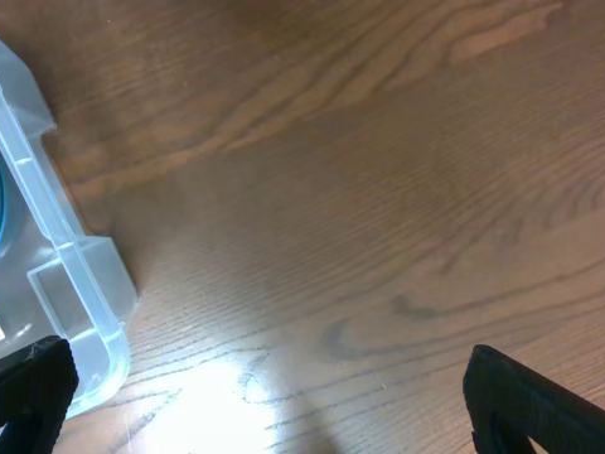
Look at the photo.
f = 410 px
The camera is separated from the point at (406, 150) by 37.7 cm.
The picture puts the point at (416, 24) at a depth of 37.2 cm.
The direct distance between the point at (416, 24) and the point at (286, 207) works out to 20.0 cm.
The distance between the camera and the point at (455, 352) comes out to 39.6 cm.
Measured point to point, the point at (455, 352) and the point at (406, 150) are 19.3 cm apart.
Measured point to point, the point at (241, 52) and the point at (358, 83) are 10.6 cm apart.
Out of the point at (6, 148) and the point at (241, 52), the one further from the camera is the point at (241, 52).
